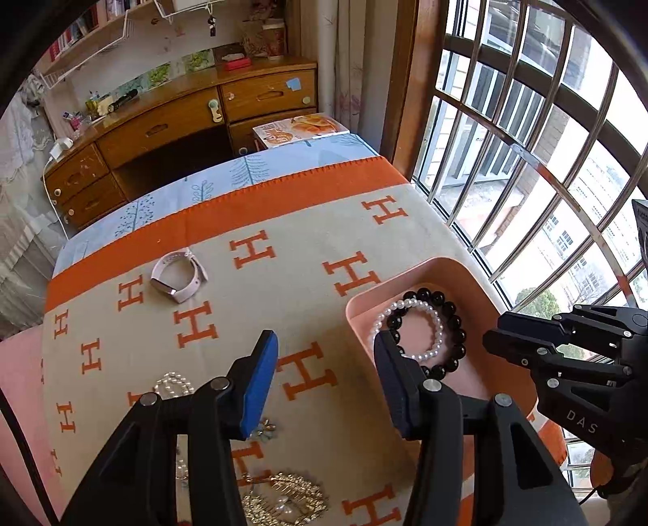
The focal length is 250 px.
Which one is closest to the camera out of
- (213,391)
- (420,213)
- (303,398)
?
(213,391)

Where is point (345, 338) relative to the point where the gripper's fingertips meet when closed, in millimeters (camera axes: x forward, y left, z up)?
(94, -21, -24)

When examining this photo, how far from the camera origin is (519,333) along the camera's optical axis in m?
0.13

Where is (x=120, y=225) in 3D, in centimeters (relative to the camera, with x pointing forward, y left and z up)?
(31.4, 34.4, 8.3)

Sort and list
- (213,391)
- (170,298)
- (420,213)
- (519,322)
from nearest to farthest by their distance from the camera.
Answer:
(213,391), (519,322), (170,298), (420,213)

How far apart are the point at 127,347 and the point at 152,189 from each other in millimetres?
1012

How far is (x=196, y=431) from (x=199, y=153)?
1.04 m

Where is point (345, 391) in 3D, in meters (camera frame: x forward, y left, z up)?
(0.199, -0.020, -0.101)

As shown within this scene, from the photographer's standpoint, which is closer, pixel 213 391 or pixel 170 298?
pixel 213 391

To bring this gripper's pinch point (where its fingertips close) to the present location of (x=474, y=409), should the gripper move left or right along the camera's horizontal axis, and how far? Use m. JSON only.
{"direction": "right", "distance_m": 0.051}

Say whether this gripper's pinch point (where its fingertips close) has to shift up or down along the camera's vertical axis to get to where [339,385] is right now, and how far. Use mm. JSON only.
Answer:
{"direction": "down", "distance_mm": 62}

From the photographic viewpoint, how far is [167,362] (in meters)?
0.21

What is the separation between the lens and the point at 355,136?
1.395 feet

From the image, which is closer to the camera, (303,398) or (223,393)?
(223,393)

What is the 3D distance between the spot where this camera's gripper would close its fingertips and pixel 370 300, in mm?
95

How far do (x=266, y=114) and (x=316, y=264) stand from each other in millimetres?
760

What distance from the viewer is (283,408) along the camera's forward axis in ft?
0.63

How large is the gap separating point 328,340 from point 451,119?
2.683 feet

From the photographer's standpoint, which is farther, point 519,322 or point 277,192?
point 277,192

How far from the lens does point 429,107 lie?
588 millimetres

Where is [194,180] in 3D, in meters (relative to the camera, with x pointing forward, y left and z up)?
(0.361, 0.217, 0.161)

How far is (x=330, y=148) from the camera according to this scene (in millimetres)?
394

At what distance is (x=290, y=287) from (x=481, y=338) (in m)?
0.20

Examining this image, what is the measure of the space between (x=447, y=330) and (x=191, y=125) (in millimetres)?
925

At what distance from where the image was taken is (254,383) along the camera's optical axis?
0.08m

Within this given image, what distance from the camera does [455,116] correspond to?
1.692 feet

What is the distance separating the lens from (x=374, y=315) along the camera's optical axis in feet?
0.74
